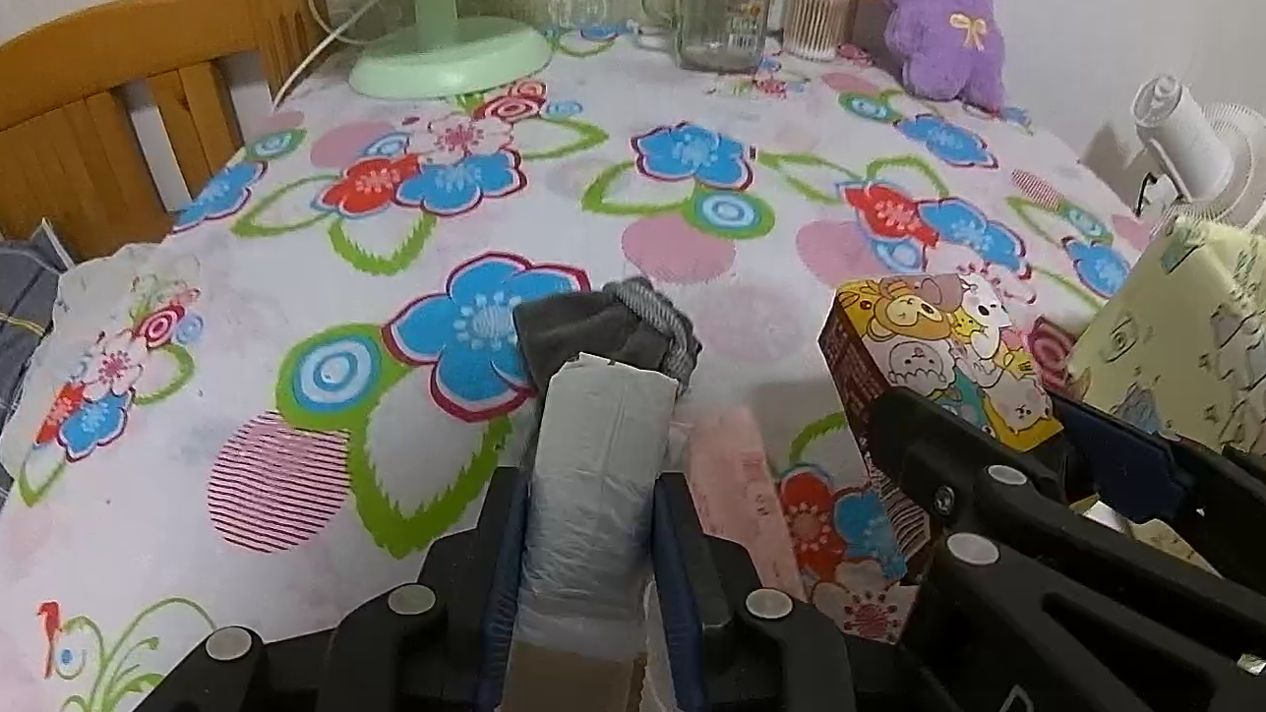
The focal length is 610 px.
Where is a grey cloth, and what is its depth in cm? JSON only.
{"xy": [628, 324], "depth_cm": 18.9}
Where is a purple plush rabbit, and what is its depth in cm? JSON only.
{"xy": [945, 35], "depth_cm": 41.8}
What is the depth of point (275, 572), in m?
0.162
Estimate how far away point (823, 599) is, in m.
0.156
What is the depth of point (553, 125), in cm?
37.7
